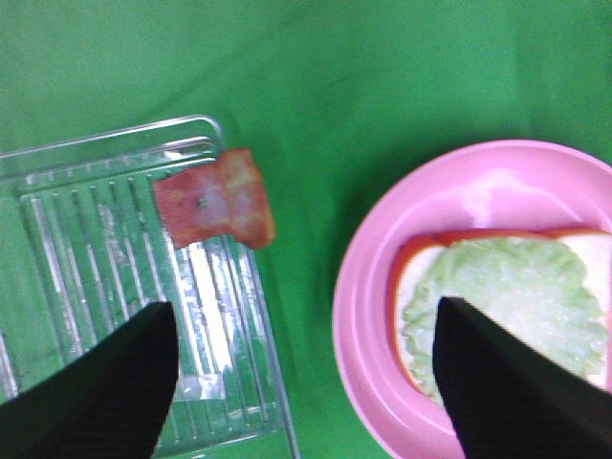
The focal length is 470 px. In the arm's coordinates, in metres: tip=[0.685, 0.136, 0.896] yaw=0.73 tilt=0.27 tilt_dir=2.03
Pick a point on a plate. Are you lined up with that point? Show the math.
Plate: pixel (534, 185)
Where the gripper would land: (278, 231)
Gap right in the image: about 0.153 m
Gap up in the image: about 0.031 m
Image right, in the arm's axes = (cos(yaw), sin(yaw)) = (cos(0.73), sin(0.73)) = (0.745, 0.667)
Image up, in the arm's axes = (-sin(yaw), cos(yaw)) = (-0.667, 0.745)
Move = gap right * image right + gap up * image up = 0.153 * (0.745, 0.667) + 0.031 * (-0.667, 0.745) = (0.093, 0.125) m
Goal = tip + move = (0.685, 0.136) + (0.093, 0.125) = (0.778, 0.261) m
Length of the move = sqrt(0.093^2 + 0.125^2) = 0.156 m
Lined up (within 0.02 m)? 0.156 >= 0.02, so no
